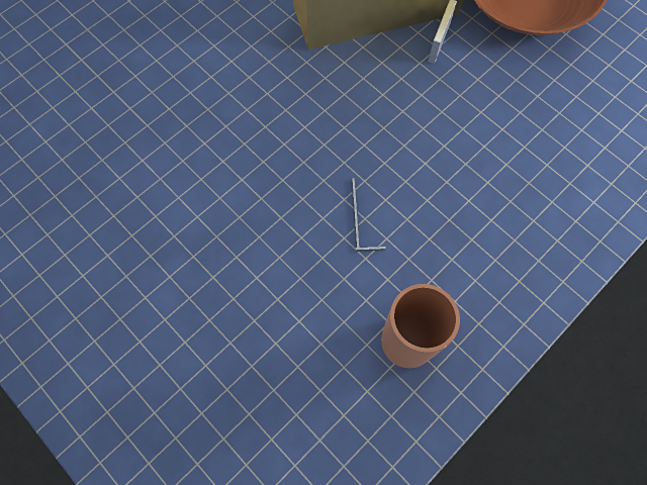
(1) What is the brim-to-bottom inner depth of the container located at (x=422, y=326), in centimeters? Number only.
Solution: 9.4
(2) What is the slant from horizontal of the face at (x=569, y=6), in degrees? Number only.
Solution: 29
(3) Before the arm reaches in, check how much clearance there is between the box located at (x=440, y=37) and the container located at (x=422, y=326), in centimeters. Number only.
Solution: 28.8
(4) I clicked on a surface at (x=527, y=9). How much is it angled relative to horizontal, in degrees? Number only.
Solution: 0
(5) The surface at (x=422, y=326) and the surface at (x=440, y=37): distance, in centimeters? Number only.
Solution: 30.7
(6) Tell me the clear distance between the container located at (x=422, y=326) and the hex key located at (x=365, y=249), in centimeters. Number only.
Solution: 6.6
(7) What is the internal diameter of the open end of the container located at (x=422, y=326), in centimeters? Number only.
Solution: 4.7
